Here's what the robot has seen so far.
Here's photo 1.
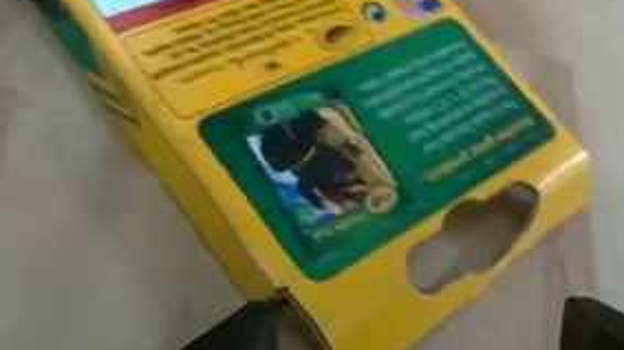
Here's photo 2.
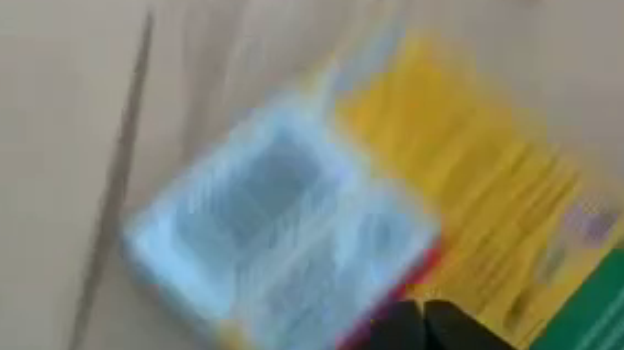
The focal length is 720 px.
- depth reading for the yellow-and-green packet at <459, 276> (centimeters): 13.0
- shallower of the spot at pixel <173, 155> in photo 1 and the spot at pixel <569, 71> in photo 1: spot at pixel <173, 155> in photo 1
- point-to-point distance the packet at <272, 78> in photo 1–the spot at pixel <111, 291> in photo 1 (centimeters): 4.4
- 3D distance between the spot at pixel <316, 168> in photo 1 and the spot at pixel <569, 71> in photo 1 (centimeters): 8.2
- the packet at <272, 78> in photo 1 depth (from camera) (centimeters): 12.5
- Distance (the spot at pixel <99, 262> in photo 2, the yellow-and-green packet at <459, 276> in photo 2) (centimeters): 6.8
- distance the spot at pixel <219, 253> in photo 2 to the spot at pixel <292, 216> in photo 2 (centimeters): 1.5
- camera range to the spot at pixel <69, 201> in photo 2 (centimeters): 14.6
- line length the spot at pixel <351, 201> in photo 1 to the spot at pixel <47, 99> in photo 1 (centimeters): 5.5
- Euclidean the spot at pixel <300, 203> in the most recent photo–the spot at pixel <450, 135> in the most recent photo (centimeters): 3.3
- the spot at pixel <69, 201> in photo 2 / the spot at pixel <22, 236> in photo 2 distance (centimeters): 1.1
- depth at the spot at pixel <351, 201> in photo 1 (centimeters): 11.5
